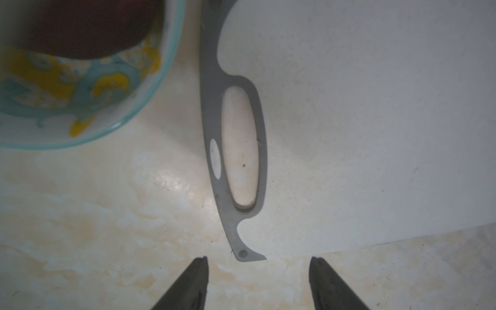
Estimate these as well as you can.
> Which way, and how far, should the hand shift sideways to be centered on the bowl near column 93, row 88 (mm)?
Left: 89 mm.
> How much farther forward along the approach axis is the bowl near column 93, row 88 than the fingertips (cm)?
~4.2 cm.
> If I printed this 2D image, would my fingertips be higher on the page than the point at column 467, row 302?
Yes.
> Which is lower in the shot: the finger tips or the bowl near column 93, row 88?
The finger tips.
